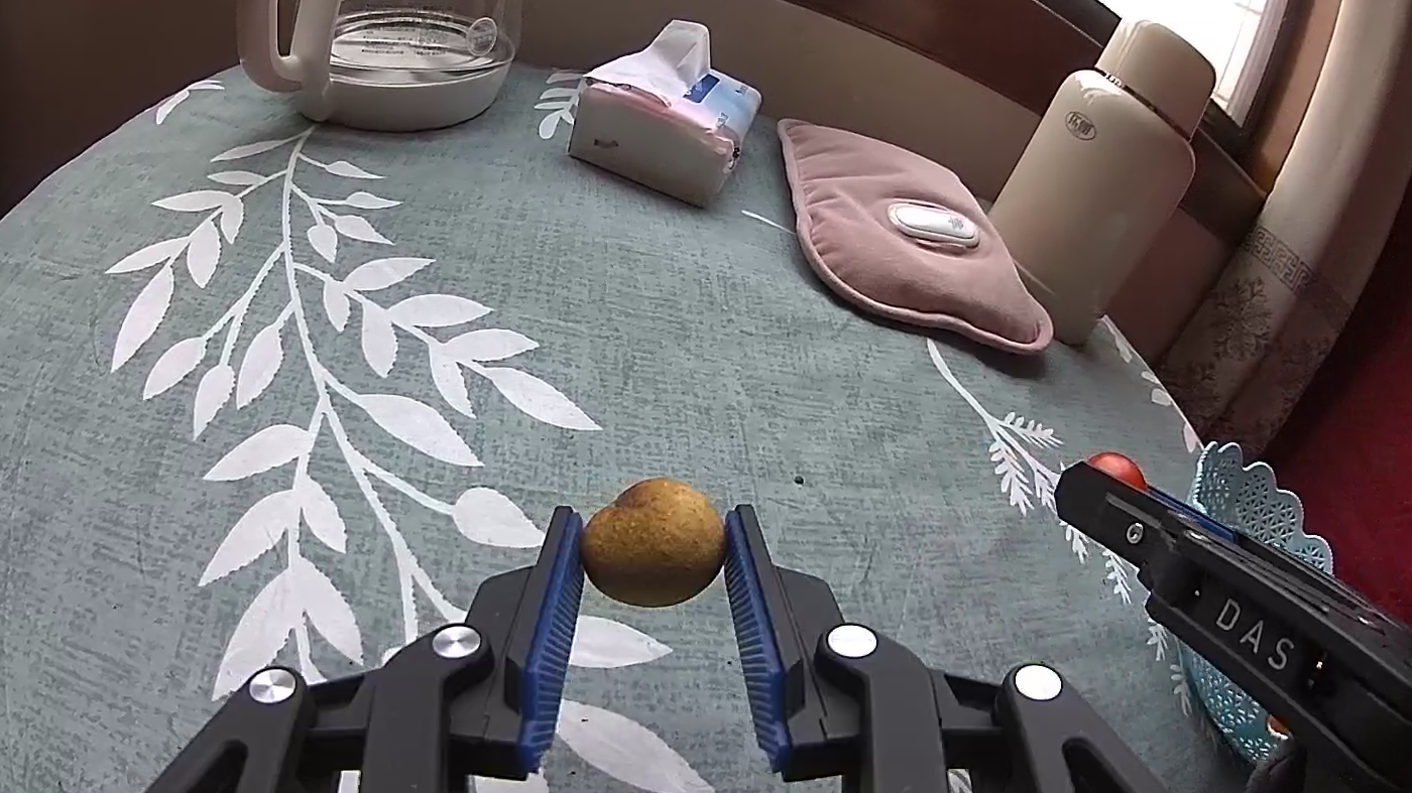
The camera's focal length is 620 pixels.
Input: Compare the depth of the leaf-patterned tablecloth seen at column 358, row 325 and the small yellow-brown fruit; which is closer to the camera? Answer in JSON.
Output: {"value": "small yellow-brown fruit"}
Input: Give me the width of the small yellow-brown fruit, please. (Unit: cm) Answer in JSON.
Output: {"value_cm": 2.7}
Input: need distance the small yellow-brown fruit seen at column 653, row 543 to the leaf-patterned tablecloth
(Unit: cm) Answer in JSON.
Output: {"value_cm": 15.5}
